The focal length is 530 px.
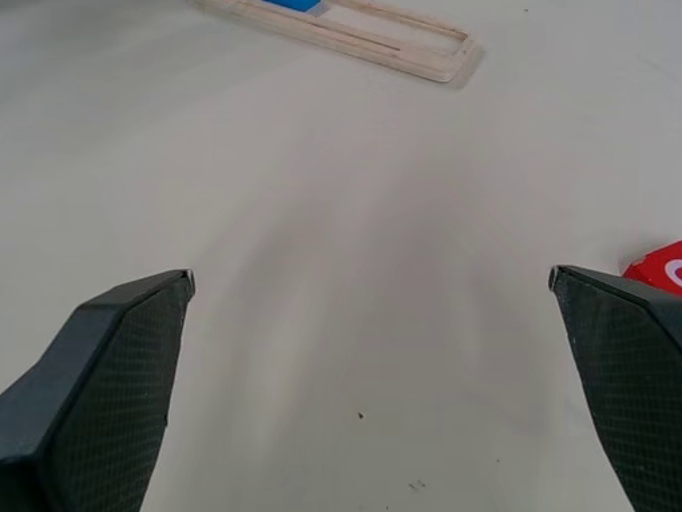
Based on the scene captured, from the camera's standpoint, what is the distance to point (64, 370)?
6.5 centimetres

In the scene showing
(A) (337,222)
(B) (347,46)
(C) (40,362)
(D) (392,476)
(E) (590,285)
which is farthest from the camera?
(B) (347,46)

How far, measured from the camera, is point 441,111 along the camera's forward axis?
0.257m

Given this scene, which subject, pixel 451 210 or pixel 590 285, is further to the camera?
pixel 451 210

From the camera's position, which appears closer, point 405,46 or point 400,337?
point 400,337

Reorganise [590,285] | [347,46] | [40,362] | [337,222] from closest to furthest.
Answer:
[40,362], [590,285], [337,222], [347,46]

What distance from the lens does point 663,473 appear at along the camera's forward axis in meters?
0.070

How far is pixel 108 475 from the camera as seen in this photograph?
0.069m

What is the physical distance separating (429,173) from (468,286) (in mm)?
61

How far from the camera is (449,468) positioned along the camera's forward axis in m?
0.146

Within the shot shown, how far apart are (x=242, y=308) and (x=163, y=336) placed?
0.090m

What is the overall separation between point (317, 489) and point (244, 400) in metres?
0.034

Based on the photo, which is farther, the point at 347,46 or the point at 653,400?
the point at 347,46

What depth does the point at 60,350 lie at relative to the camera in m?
0.068

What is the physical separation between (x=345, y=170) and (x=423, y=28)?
136 millimetres

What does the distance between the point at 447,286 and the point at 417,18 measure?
19.6cm

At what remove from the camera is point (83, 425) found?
0.062 meters

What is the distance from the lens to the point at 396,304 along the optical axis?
0.599 feet

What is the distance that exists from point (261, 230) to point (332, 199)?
0.106 ft

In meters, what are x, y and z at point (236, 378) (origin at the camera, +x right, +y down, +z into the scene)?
(-0.032, 0.038, 0.163)

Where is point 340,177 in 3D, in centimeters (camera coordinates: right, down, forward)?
(0.0, -3.3, 22.2)

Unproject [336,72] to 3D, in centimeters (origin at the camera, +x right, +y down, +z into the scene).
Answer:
(-0.2, -9.7, 27.7)

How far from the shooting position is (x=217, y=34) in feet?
0.981
